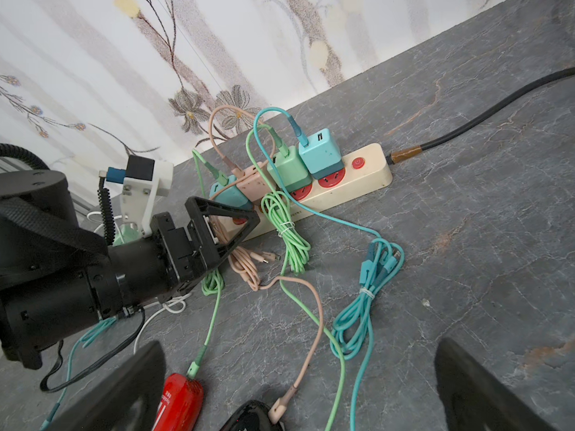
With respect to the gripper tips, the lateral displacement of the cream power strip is 78 mm right.
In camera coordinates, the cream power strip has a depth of 309 mm.
